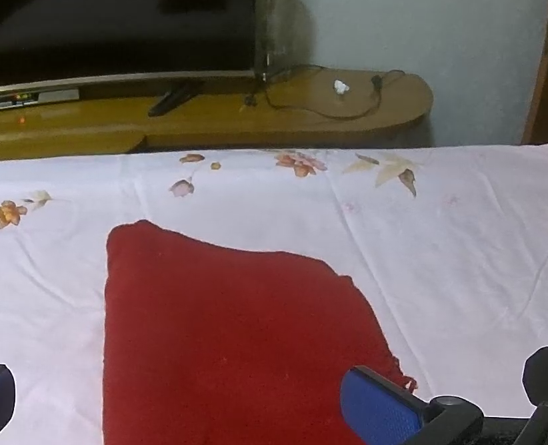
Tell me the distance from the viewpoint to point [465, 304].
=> Estimated at 49.1 cm.
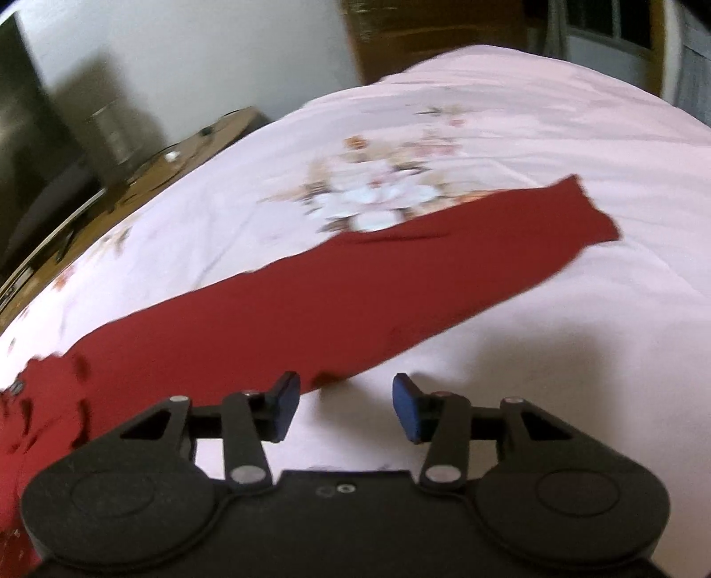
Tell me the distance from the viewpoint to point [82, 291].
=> Estimated at 36.2 cm.
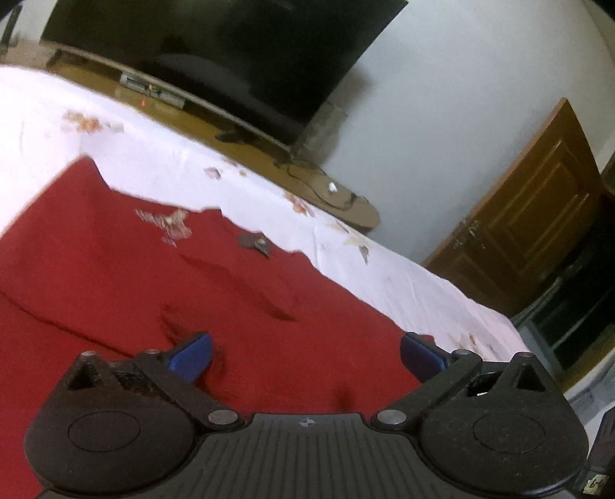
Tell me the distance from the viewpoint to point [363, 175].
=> Estimated at 126.2 cm.
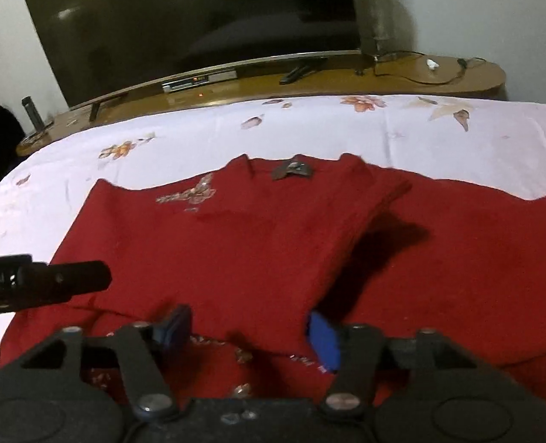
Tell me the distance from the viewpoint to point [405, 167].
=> Estimated at 32.0 cm.
